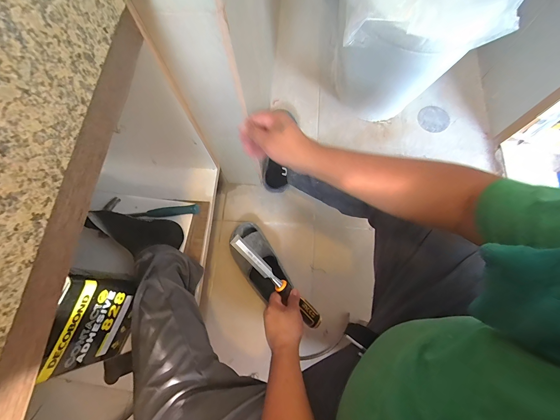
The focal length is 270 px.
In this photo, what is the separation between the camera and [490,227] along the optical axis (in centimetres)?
29.3

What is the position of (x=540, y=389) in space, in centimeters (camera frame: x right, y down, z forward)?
(18.6, 12.8, 18.9)

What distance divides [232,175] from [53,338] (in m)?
0.603

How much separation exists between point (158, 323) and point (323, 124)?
0.795 meters

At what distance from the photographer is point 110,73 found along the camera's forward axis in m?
0.317

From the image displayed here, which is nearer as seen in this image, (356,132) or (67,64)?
(67,64)

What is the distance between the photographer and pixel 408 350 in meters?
0.321

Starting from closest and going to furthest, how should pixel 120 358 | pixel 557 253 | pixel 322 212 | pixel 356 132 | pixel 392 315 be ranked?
pixel 557 253, pixel 392 315, pixel 120 358, pixel 322 212, pixel 356 132

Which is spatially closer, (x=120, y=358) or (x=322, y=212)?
(x=120, y=358)

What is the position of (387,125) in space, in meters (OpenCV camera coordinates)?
(0.388, -0.306, 0.957)

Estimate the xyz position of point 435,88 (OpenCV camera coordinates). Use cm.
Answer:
(52.4, -40.8, 89.2)

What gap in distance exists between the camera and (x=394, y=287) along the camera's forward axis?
1.659 ft

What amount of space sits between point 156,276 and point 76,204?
0.307 m

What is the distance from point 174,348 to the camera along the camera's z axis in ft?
1.545

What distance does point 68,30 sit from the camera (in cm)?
22.7

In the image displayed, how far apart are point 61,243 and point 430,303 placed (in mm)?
557

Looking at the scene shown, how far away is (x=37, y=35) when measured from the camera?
0.660 feet

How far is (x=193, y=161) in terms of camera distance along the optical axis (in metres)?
0.756

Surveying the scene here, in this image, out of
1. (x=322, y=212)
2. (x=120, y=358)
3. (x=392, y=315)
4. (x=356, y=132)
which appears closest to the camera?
(x=392, y=315)

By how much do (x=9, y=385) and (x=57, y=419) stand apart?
1.753ft

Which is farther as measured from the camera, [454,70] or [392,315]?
[454,70]

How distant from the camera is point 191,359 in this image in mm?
464

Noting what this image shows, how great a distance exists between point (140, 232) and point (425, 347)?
586mm
